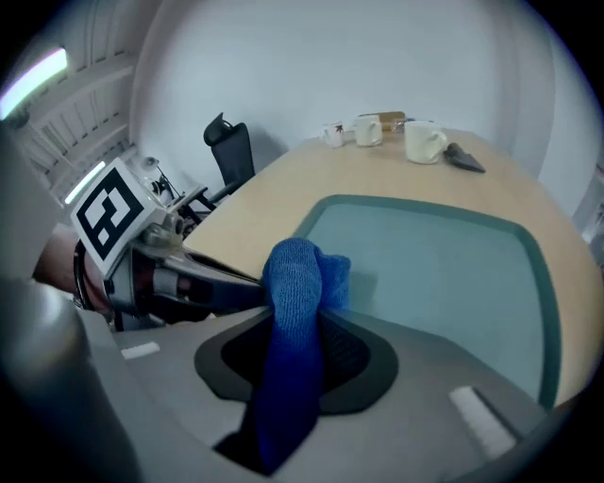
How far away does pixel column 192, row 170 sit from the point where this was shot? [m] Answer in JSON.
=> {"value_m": 1.529}
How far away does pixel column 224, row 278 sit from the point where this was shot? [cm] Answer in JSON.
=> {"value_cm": 11.1}
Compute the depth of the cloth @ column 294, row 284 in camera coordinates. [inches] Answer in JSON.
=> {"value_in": 3.9}
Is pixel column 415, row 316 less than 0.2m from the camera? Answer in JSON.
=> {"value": true}
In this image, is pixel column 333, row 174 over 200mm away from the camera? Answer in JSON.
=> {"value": true}
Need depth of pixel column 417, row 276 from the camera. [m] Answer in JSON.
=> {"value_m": 0.113}
